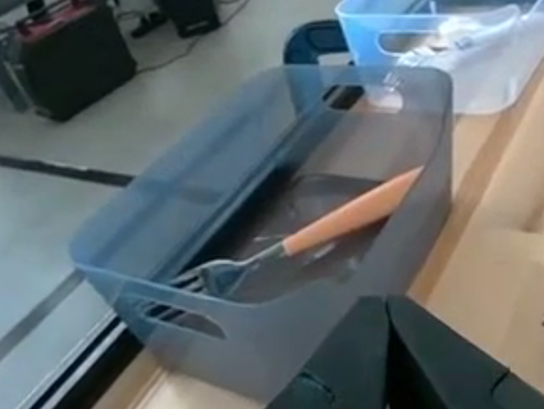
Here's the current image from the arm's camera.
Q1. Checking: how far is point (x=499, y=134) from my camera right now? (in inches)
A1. 16.6 in from the camera.

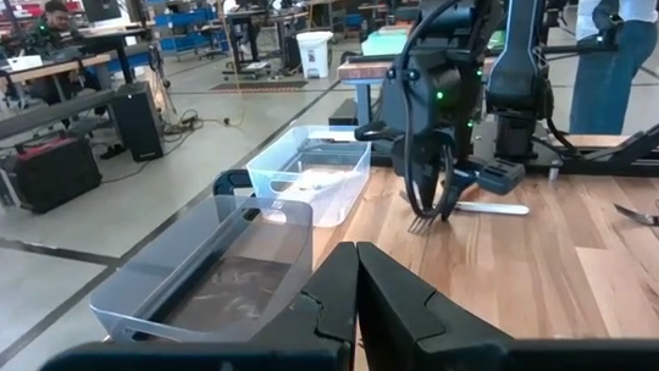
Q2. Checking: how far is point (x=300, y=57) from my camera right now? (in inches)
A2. 207.8 in from the camera.

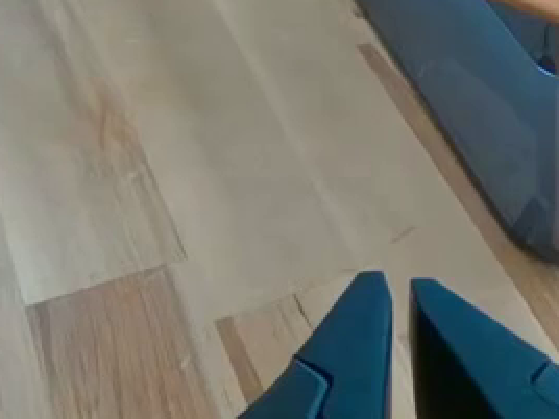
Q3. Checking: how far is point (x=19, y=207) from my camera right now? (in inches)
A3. 7.9 in from the camera.

